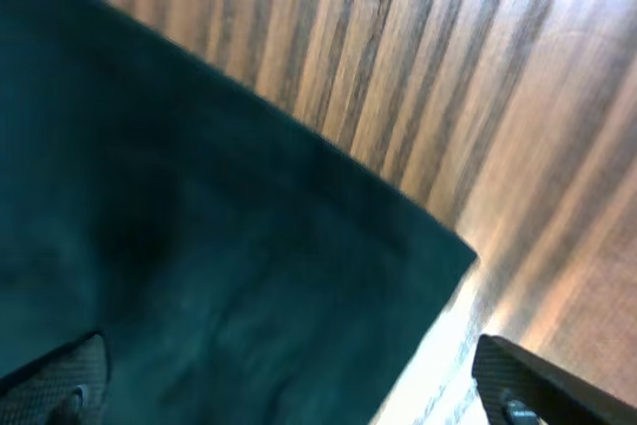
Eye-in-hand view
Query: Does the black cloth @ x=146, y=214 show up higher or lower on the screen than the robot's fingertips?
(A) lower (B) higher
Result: B
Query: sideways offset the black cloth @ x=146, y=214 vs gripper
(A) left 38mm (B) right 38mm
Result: A
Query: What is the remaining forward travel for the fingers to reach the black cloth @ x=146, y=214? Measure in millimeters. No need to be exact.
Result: 15mm
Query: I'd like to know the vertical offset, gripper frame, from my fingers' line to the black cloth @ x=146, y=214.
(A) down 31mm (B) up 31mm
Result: B
